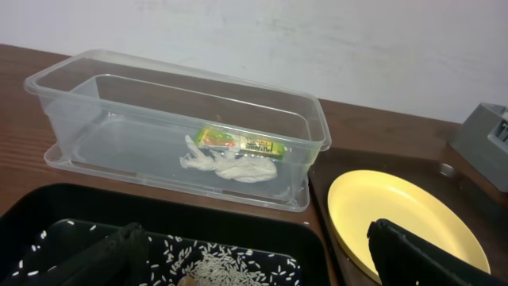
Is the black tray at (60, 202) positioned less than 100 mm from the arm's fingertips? No.
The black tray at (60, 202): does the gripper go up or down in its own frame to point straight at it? Down.
